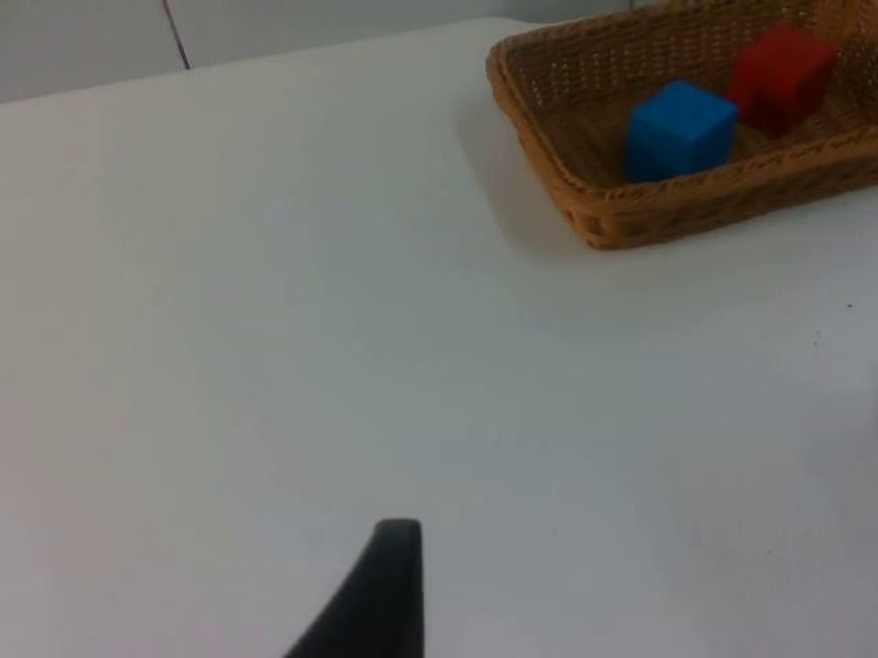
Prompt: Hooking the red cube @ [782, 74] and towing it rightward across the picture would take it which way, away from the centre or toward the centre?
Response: Away from the centre.

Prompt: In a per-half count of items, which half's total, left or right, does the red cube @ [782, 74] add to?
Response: Right.

